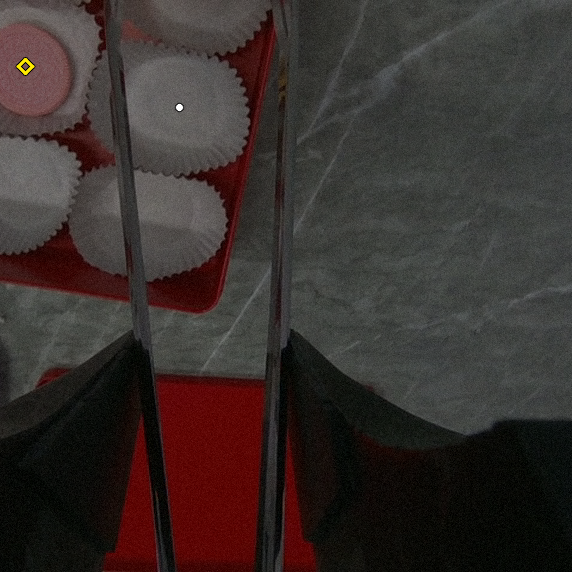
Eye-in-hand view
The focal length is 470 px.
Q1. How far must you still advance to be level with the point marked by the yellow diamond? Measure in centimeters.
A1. ~16.0 cm

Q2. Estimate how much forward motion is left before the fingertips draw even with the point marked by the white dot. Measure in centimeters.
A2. ~15.0 cm

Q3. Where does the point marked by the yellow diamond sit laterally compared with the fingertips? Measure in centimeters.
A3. 10.2 cm left

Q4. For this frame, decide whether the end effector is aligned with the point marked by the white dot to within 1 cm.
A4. no

